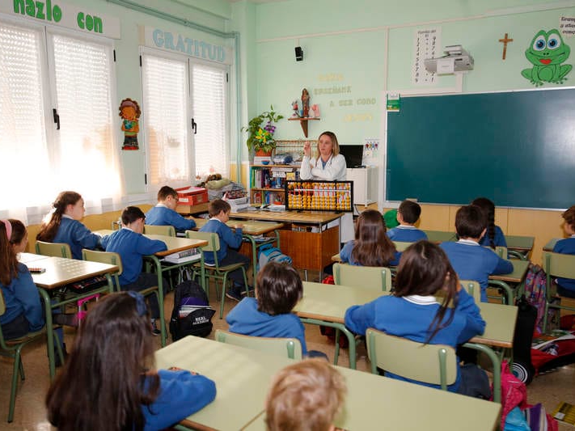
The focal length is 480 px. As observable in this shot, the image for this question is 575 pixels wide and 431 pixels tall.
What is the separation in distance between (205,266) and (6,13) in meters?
2.89

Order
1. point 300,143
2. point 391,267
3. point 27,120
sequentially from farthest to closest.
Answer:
point 300,143, point 27,120, point 391,267

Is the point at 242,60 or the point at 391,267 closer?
the point at 391,267

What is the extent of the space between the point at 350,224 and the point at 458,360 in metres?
3.77

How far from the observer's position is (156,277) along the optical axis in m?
4.01

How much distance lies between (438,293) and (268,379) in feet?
2.66

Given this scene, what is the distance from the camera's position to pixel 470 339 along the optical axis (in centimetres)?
205

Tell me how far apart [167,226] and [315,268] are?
166 cm

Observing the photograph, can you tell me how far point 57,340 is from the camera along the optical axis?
327 cm

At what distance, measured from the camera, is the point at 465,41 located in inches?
229

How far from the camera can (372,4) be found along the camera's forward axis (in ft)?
20.9

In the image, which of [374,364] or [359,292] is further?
[359,292]

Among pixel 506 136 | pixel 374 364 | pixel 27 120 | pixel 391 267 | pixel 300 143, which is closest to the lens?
pixel 374 364

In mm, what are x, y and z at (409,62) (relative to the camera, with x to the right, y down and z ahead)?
(1583, -1980, 6160)

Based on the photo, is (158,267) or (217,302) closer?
(158,267)

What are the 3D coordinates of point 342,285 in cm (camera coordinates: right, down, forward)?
(36, 46, 313)

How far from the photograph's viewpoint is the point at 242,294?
15.9 ft

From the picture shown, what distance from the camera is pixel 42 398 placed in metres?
2.95

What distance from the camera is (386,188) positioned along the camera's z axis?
6.43 meters

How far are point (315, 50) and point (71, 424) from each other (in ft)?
21.0

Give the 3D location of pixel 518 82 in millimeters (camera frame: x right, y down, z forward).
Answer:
(2729, -1574, 5575)

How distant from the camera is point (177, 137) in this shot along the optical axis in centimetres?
650

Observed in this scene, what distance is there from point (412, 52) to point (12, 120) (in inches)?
182
